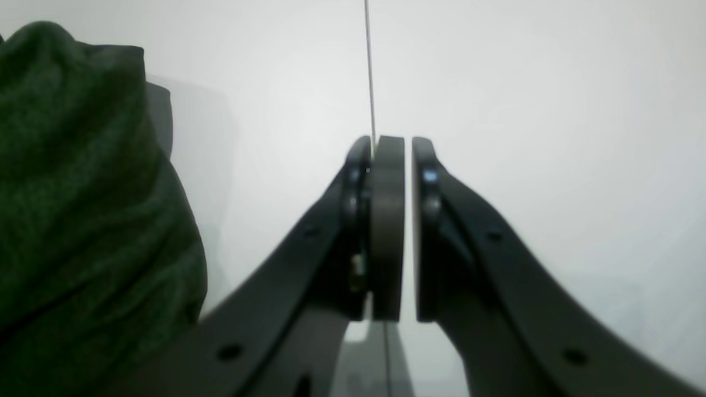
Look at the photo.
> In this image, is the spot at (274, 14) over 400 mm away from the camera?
Nope
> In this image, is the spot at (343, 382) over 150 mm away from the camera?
Yep
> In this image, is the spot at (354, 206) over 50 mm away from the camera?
Yep
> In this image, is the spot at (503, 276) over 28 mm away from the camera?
Yep
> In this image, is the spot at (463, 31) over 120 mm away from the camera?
Yep
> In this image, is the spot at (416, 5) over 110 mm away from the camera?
Yep
